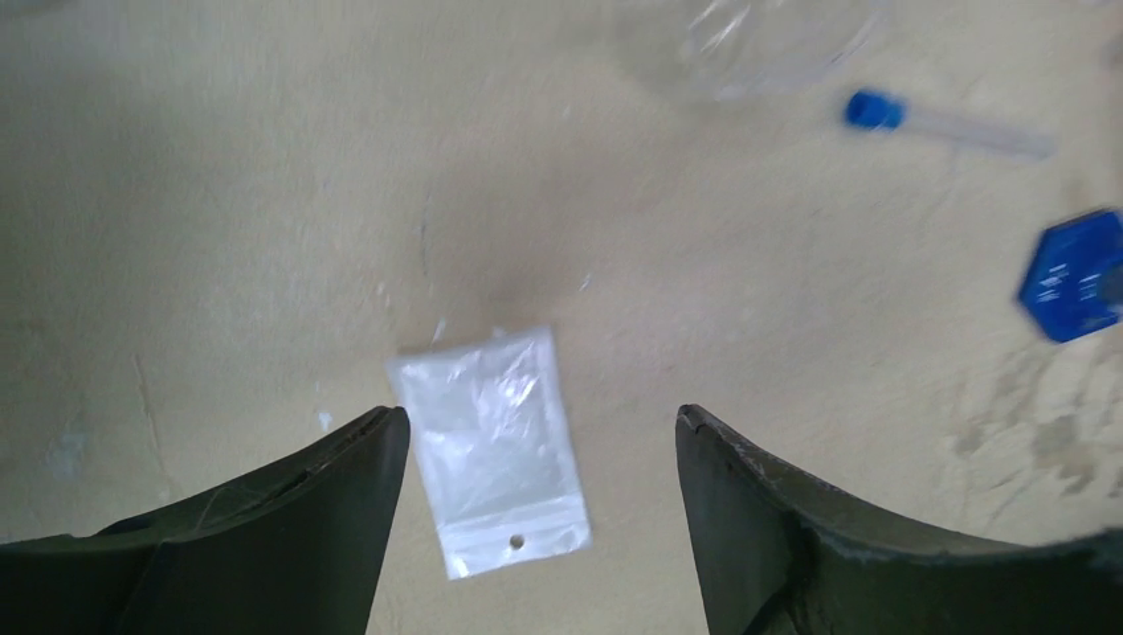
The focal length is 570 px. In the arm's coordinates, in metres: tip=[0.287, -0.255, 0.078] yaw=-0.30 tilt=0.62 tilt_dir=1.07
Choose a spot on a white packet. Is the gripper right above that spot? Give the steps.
White packet: pixel (477, 393)
Going straight down, the gripper lands at: (523, 353)
Gap right in the image ≈ -0.017 m
Gap up in the image ≈ -0.015 m
Image right, in the arm's axes = (cos(yaw), sin(yaw)) = (cos(-0.30), sin(-0.30)) = (0.955, -0.296)
Image up, in the arm's axes = (-sin(yaw), cos(yaw)) = (0.296, 0.955)
Move = gap right × image right + gap up × image up = -0.017 × (0.955, -0.296) + (-0.015) × (0.296, 0.955) = (-0.021, -0.009) m
New position = tip + move = (0.287, -0.255) + (-0.021, -0.009) = (0.266, -0.264) m
Distance to move = √((-0.021)² + (-0.009)²) = 0.023 m
Lined up (within 0.02 m)? 0.023 ≥ 0.02, so no
